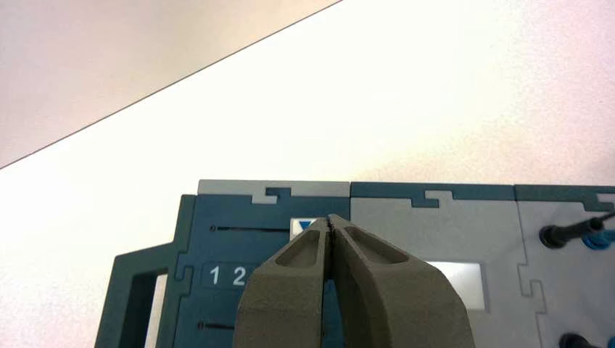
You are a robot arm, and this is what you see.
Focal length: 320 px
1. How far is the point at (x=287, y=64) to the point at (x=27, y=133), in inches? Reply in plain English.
Best guess: 10.9in.
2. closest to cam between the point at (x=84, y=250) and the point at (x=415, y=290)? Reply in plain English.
The point at (x=415, y=290), by the look of it.
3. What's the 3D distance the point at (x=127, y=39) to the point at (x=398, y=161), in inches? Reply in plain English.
~10.8in
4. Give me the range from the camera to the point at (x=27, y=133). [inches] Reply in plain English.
I'd estimate 12.4in.
